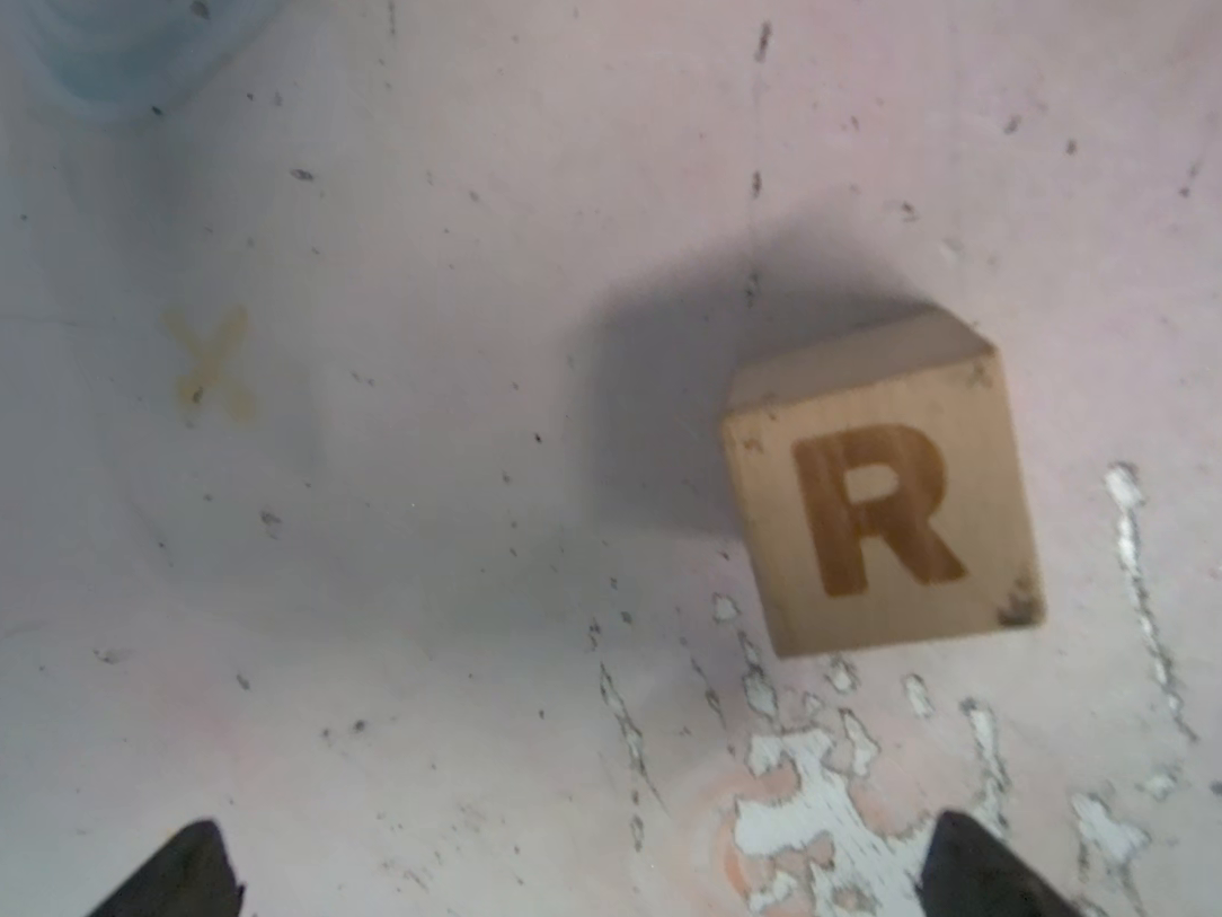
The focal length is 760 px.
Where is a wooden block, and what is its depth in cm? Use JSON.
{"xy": [866, 431], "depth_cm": 8.2}
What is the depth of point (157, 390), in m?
0.146
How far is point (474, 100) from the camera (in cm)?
11.4
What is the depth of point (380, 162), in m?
0.121
